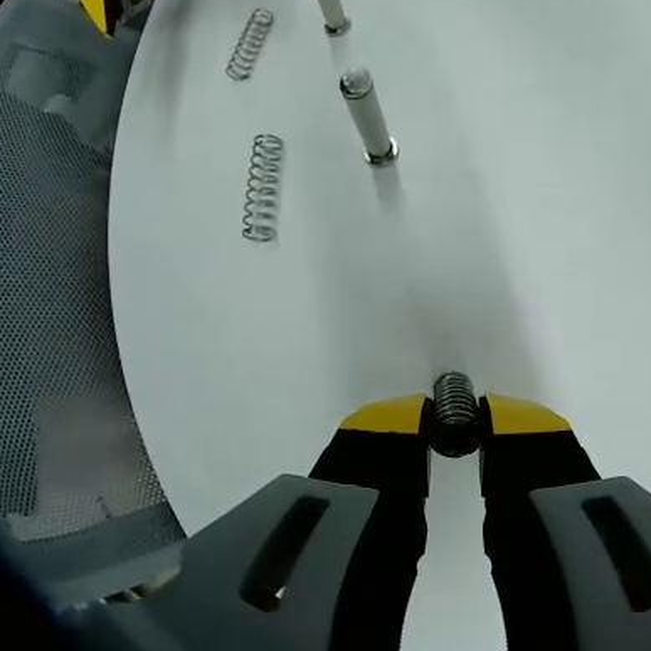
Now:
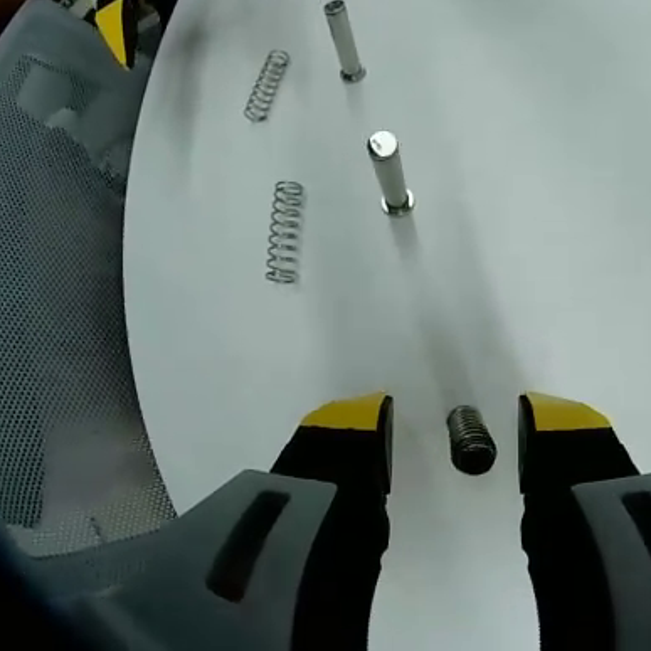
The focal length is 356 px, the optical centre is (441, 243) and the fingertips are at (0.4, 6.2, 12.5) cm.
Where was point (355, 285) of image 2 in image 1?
[335, 240]
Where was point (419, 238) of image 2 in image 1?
[404, 188]
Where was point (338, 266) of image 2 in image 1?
[318, 221]
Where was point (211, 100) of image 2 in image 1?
[196, 64]
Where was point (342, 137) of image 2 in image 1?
[324, 89]
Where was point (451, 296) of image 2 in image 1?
[439, 251]
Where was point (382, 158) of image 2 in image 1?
[356, 97]
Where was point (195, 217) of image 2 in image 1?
[177, 180]
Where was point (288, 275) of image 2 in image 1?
[266, 232]
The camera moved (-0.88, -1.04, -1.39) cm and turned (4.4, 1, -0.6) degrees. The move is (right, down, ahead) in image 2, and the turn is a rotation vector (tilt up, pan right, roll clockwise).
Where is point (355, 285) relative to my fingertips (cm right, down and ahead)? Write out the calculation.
Match in image 1: (335, 240)
Lens distortion: small
With the camera's turn undone = (335, 240) rotated by (-4.4, -1, 0.6) degrees = (328, 266)
Shift in x = 328 − 355 = -27 px
Pixels from centre = 328 − 441 = -113 px
Depth = (focal length × move right − pixels from centre × move ahead) ÷ shift = (356 × (-0.88) − (-113) × (-1.39)) ÷ (-27) = (-313.28 − 157.07) ÷ (-27) = -470.35 ÷ (-27) = 17.4 cm
Right of the camera = (x − centre x) × depth ÷ focal length = (355 − 441) × 17.4 ÷ 356 = -4.2 cm
Down from the camera = (y − centre y) × depth ÷ focal length = (285 − 243) × 17.4 ÷ 356 = 2.1 cm
Offset = (right, down, depth) − fingertips = (-4.2, 2.1, 17.4) − (0.4, 6.2, 12.5) = (-4.6, -4.1, 4.9) cm
Would closing now pinch that exact spot? no
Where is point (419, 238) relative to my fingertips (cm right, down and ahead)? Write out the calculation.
Match in image 1: (404, 188)
Lens distortion: small
With the camera's turn undone = (404, 188) rotated by (-4.4, -1, 0.6) degrees = (398, 215)
Shift in y = 215 − 238 = -23 px
Pixels from centre = 215 − 243 = -28 px
Depth = (focal length × move down − pixels from centre × move ahead) ÷ shift = (356 × (-1.04) − (-28) × (-1.39)) ÷ (-23) = (-370.24 − 38.92) ÷ (-23) = -409.16 ÷ (-23) = 17.8 cm
Right of the camera = (x − centre x) × depth ÷ focal length = (419 − 441) × 17.8 ÷ 356 = -1.1 cm
Down from the camera = (y − centre y) × depth ÷ focal length = (238 − 243) × 17.8 ÷ 356 = -0.2 cm
Offset = (right, down, depth) − fingertips = (-1.1, -0.2, 17.8) − (0.4, 6.2, 12.5) = (-1.5, -6.4, 5.3) cm
Would closing now pinch that exact spot? no
